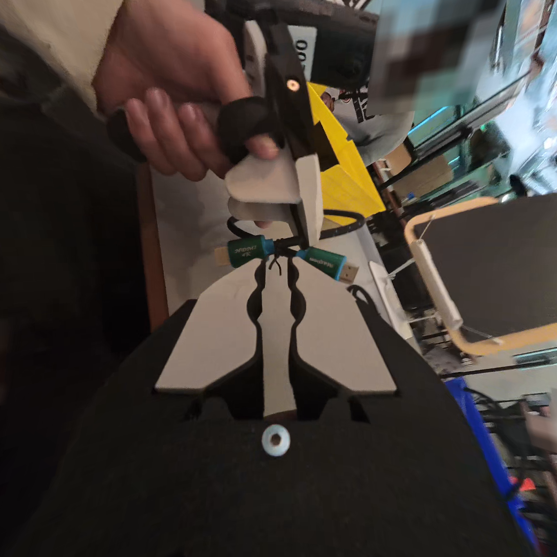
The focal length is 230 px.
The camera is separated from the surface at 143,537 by 3.8 centimeters.
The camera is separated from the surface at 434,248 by 54.7 centimeters.
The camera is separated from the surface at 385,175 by 274.3 centimeters.
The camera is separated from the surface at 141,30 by 12.6 centimeters.
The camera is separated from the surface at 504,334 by 47.9 centimeters.
